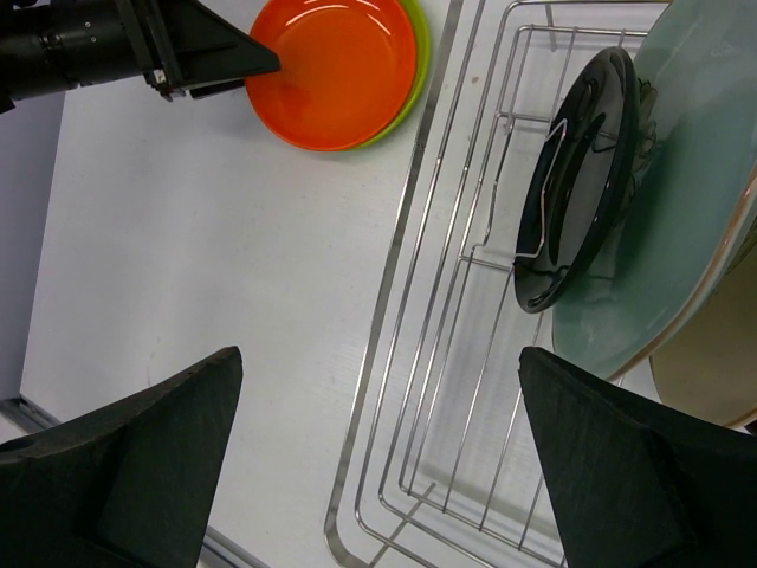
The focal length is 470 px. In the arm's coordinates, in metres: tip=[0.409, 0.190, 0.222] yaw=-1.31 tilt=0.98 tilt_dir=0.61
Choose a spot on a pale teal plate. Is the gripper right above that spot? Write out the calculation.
Pale teal plate: at (674, 237)
Going straight down, the gripper lands at: (517, 331)
Error right in the picture ≈ 0.090 m
Error up in the picture ≈ 0.043 m
Picture right, in the arm's axes = (cos(yaw), sin(yaw)) = (cos(-1.31), sin(-1.31)) = (0.258, -0.966)
Picture up, in the arm's axes = (-sin(yaw), cos(yaw)) = (0.966, 0.258)
Move = error right × picture right + error up × picture up = 0.090 × (0.258, -0.966) + 0.043 × (0.966, 0.258) = (0.065, -0.076) m
Target = tip + move = (0.409, 0.190) + (0.065, -0.076) = (0.474, 0.114) m
Length of the move = √(0.065² + (-0.076)²) = 0.100 m
Lined up (within 0.02 m)? 0.100 ≥ 0.02, so no
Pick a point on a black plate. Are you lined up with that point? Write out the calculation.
Black plate: at (580, 178)
Going straight down, the gripper lands at: (517, 331)
Error right in the picture ≈ 0.054 m
Error up in the picture ≈ 0.082 m
Picture right, in the arm's axes = (cos(yaw), sin(yaw)) = (cos(-1.31), sin(-1.31)) = (0.258, -0.966)
Picture up, in the arm's axes = (-sin(yaw), cos(yaw)) = (0.966, 0.258)
Move = error right × picture right + error up × picture up = 0.054 × (0.258, -0.966) + 0.082 × (0.966, 0.258) = (0.093, -0.031) m
Target = tip + move = (0.409, 0.190) + (0.093, -0.031) = (0.502, 0.159) m
Length of the move = √(0.093² + (-0.031)²) = 0.098 m
Lined up (within 0.02 m)? 0.098 ≥ 0.02, so no
